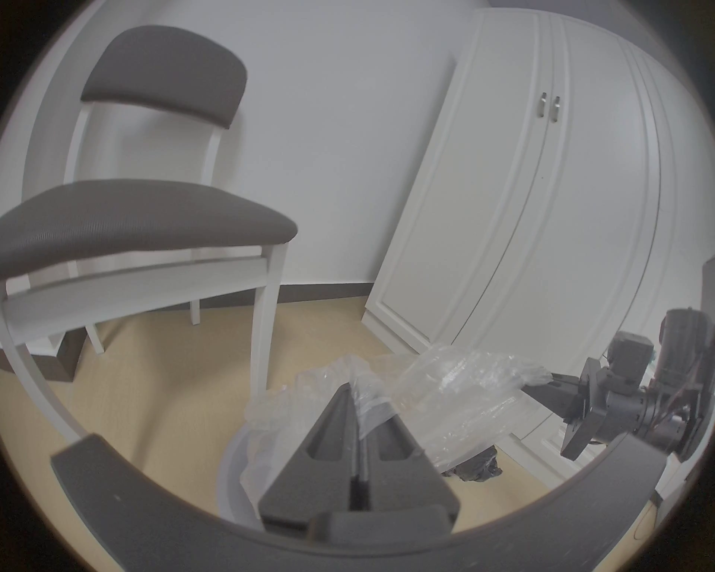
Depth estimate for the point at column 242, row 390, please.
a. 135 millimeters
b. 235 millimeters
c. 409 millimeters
c
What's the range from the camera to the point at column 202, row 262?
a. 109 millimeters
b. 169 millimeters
b
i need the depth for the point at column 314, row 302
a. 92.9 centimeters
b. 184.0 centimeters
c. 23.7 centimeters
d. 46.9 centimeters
a
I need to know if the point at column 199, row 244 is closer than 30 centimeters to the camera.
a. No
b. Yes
b
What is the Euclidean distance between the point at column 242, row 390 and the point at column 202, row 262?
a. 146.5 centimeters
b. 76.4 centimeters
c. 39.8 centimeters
c
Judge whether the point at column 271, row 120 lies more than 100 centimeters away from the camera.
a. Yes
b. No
b
